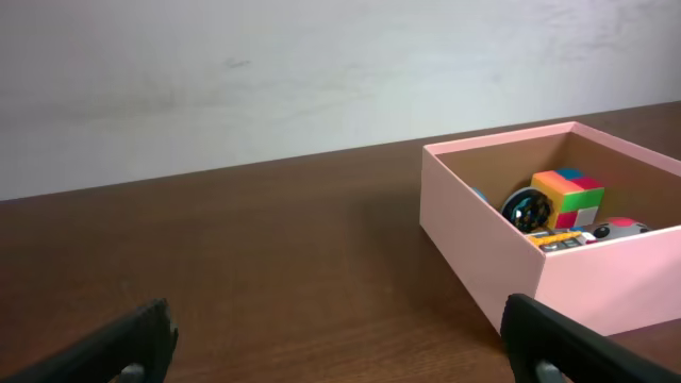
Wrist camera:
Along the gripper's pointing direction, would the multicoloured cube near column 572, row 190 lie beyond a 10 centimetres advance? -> yep
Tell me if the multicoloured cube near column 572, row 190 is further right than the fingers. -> yep
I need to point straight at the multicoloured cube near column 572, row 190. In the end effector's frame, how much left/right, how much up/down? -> right: 24.5 centimetres; down: 8.6 centimetres
